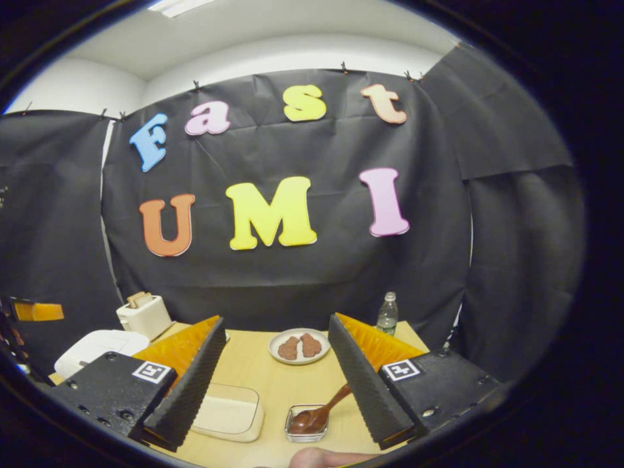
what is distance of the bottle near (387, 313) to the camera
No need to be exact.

Its depth is about 52 cm.

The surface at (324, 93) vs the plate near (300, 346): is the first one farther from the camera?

Yes

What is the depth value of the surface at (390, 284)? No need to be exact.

It's about 82 cm away.

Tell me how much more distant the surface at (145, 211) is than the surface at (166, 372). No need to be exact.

About 70 cm.

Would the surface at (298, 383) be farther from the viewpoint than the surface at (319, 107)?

No

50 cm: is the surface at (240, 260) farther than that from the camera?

Yes

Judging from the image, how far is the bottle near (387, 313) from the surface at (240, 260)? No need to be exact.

About 60 cm apart.

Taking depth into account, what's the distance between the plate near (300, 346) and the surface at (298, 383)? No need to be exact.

Around 18 cm.

